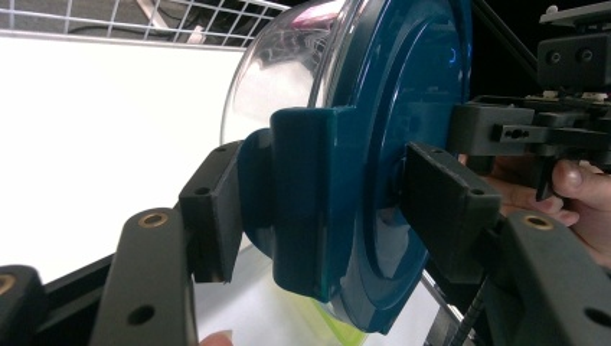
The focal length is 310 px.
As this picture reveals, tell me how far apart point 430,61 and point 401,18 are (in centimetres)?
4.4

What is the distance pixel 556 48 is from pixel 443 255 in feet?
0.669

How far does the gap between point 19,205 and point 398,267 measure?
1.110 ft

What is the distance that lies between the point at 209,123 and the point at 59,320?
455 millimetres

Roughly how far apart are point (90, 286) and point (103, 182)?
0.323 m

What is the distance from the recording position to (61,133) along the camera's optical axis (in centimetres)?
34.3

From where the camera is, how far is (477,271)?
0.086m

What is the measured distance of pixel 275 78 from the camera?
0.447 feet

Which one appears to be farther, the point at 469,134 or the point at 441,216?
the point at 469,134

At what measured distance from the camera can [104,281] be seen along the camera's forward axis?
0.073m

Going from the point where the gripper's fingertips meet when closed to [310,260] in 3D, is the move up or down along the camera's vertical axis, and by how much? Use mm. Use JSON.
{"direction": "down", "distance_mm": 24}

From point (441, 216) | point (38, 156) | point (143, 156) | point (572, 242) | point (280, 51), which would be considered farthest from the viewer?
point (143, 156)

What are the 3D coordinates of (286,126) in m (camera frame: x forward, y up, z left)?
(0.086, 0.013, 0.005)

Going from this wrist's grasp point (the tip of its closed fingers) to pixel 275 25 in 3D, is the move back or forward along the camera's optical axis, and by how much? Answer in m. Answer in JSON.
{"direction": "forward", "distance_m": 0.044}

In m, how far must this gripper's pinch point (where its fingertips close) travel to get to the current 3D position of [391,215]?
0.032

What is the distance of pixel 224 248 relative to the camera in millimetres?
84

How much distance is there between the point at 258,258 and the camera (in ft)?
1.401

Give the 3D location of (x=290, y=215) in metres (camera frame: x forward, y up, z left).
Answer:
(0.092, -0.012, 0.005)

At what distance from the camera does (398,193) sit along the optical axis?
12.4 centimetres

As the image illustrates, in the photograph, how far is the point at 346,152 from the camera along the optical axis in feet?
0.292

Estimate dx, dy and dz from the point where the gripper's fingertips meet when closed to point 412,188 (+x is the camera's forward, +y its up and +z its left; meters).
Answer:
(0.001, -0.003, -0.029)

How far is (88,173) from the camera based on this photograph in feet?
1.113

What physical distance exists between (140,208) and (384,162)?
1.075 ft

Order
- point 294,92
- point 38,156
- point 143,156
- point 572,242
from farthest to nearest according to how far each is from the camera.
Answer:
1. point 143,156
2. point 38,156
3. point 294,92
4. point 572,242

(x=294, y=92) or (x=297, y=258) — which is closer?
(x=297, y=258)

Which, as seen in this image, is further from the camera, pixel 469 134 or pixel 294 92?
pixel 469 134

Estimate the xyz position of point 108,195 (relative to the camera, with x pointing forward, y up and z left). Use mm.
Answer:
(339, -24, 215)
